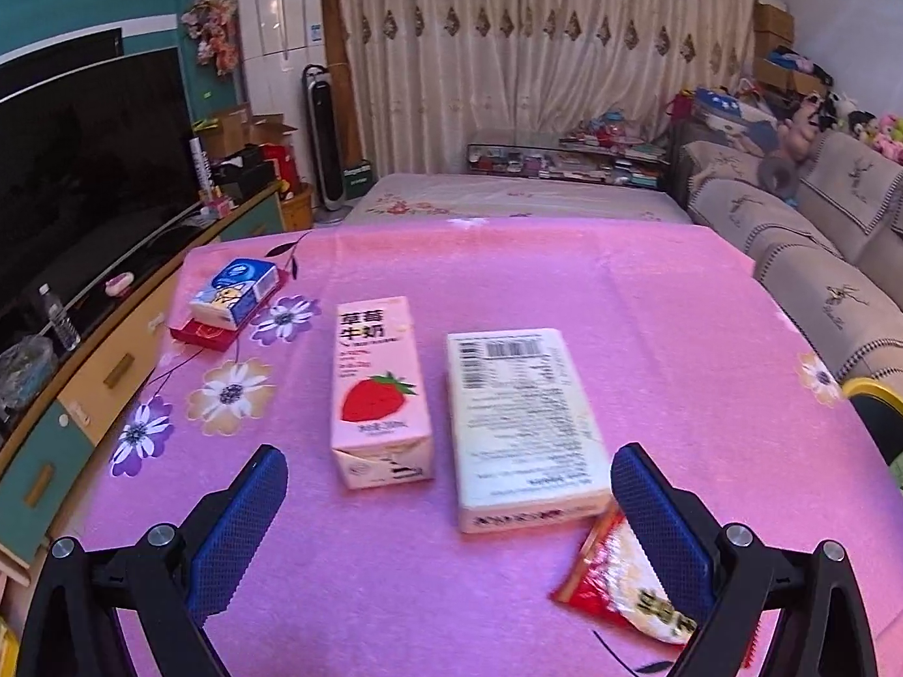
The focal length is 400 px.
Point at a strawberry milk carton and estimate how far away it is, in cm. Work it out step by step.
Location: (380, 389)
Opposite edges: (333, 398), (422, 386)
Apparent size = √((422 − 333)² + (398 − 386)²) = 90 px
Actual size ≈ 4.6 cm
Depth = focal length × actual size ÷ apparent size = 400 × 4.6 ÷ 90 = 20.4 cm
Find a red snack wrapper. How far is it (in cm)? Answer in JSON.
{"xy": [624, 590], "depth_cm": 14.0}
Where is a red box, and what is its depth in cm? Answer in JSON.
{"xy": [211, 335], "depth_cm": 29.5}
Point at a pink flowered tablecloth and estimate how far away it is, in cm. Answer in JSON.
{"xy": [383, 629], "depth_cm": 14.2}
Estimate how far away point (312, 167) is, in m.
2.187
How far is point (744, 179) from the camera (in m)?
1.459
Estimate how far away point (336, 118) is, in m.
2.099
